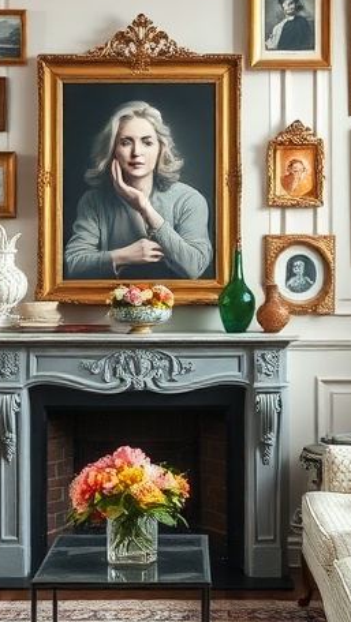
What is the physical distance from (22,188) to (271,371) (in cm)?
154

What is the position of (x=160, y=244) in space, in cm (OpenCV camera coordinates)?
(-7, -33, 592)

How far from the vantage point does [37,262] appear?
19.4 feet

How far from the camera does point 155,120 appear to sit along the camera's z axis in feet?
19.4

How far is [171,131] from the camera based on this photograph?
5918 mm

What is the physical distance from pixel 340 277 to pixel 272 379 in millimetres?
727

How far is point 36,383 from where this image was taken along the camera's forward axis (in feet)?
18.3

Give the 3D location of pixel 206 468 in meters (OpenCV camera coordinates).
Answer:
(0.15, 0.77, 5.96)

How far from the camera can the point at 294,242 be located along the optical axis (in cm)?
592

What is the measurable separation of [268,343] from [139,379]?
2.01 feet

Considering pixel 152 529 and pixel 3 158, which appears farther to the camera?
pixel 3 158

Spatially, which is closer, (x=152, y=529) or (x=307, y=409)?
(x=152, y=529)

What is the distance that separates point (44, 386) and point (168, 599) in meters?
1.11

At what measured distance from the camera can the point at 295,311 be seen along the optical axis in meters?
5.94

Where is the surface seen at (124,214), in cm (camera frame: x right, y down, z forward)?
(-25, -48, 592)

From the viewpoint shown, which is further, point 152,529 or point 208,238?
point 208,238

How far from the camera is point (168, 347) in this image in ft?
18.2

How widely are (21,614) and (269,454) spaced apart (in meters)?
1.33

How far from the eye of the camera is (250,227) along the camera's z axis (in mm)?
5964

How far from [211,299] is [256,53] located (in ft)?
4.02

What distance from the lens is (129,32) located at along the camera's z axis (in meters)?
5.86
